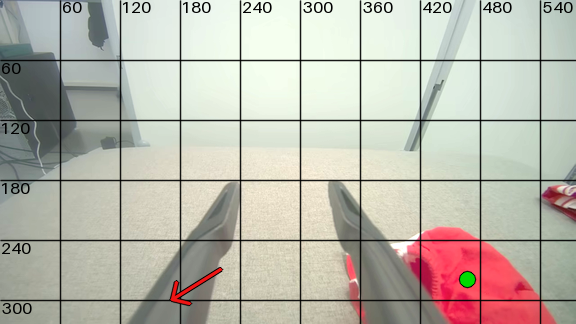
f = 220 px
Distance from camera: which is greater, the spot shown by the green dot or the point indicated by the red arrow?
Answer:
The spot shown by the green dot is the more distant one.
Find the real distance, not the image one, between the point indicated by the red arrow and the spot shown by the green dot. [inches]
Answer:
The distance is about 8.5 in.
